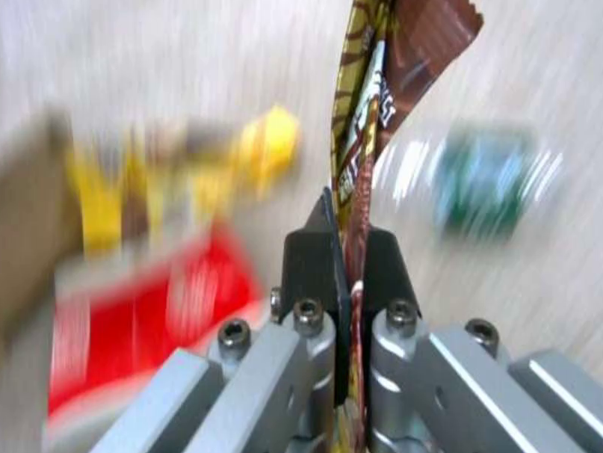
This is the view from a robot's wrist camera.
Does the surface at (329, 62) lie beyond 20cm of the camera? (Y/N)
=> Y
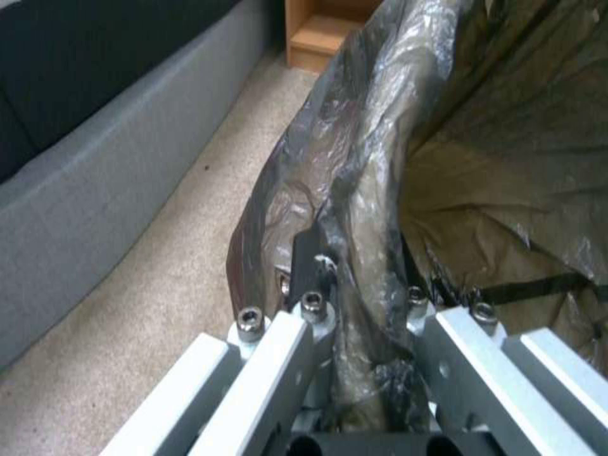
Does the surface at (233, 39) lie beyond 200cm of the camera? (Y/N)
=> N
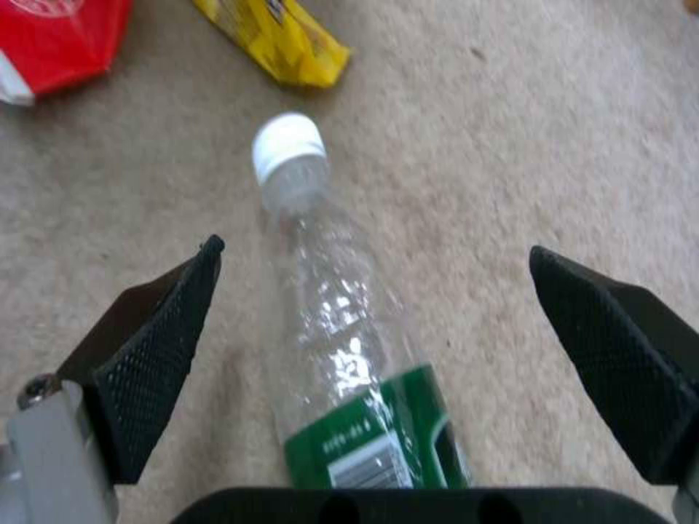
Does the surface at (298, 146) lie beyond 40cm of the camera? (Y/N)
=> N
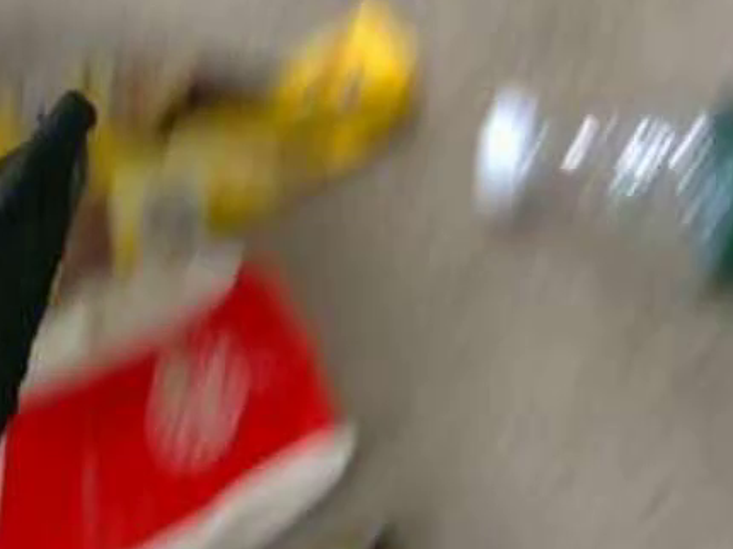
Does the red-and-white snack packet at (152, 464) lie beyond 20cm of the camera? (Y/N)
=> Y
